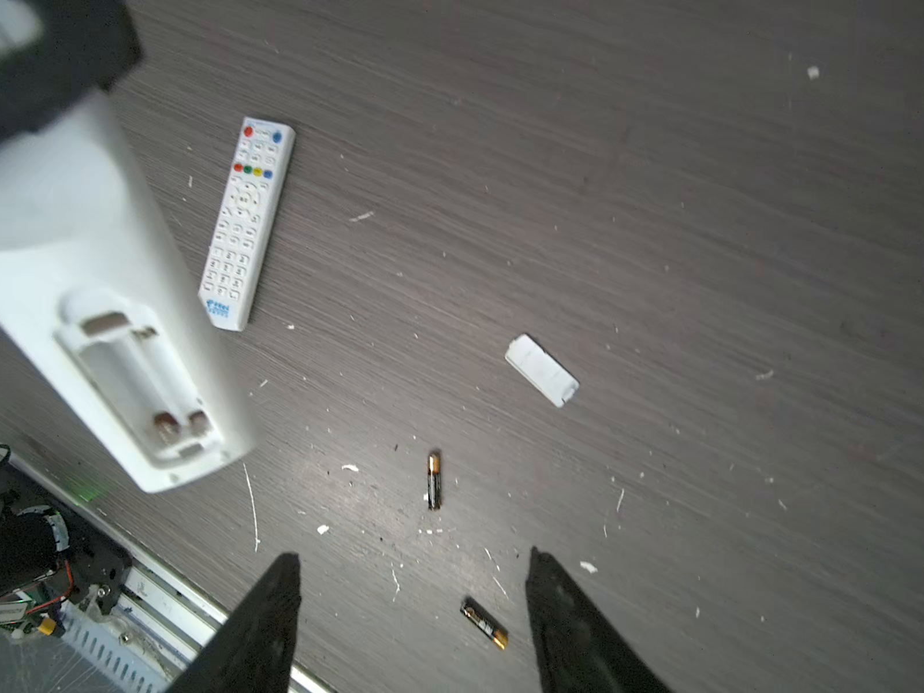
(1) In the gripper's frame of reference, is the white plastic remote control up or down from the jaws' axis, and how much? (in cm)
Solution: up 3.2 cm
(2) The battery located at (473, 612): left or right of the hand?
Solution: right
(3) My fingers vs the white plastic remote control: how far apart, left to right? (in cm)
Solution: left 15.1 cm
(4) Along the line the hand is pointing, how far ahead of the fingertips does the white plastic remote control lie? (in cm)
Solution: approx. 31.0 cm
